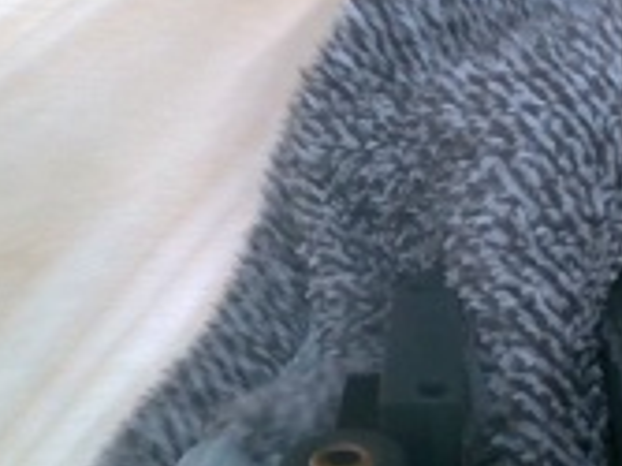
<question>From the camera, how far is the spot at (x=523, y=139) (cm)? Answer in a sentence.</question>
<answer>The spot at (x=523, y=139) sits about 9.2 cm away.</answer>
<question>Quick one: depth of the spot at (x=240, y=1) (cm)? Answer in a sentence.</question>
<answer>The camera is 15.2 cm from the spot at (x=240, y=1).</answer>
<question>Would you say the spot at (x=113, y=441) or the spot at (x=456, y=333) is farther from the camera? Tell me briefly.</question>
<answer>Farther: the spot at (x=113, y=441)</answer>
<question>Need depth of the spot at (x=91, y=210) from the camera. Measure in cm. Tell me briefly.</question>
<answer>Estimated at 13.5 cm.</answer>
